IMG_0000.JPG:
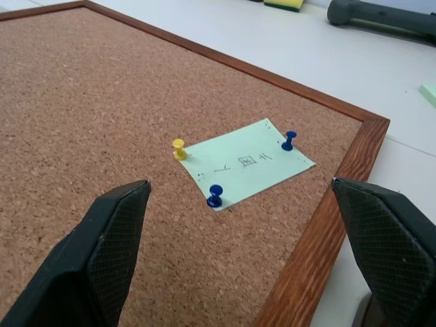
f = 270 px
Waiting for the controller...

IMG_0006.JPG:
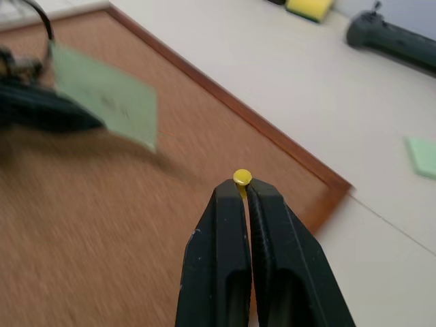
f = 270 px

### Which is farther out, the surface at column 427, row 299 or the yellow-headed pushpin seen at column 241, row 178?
the surface at column 427, row 299

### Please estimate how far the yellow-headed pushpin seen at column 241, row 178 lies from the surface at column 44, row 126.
approx. 0.153 m

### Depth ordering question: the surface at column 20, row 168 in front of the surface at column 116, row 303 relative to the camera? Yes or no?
no

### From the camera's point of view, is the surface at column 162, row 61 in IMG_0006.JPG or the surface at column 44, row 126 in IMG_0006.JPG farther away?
the surface at column 162, row 61 in IMG_0006.JPG

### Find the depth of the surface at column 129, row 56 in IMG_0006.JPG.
approx. 0.309 m

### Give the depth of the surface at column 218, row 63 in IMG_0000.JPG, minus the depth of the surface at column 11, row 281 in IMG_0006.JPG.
0.108 m

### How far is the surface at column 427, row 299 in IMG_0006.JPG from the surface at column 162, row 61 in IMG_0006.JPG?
approx. 0.337 m

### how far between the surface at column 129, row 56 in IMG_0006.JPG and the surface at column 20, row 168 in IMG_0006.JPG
approx. 0.174 m

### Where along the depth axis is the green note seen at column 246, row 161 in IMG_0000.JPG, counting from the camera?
approx. 0.168 m

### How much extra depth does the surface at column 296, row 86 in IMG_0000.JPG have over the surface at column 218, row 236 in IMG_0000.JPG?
approx. 0.116 m

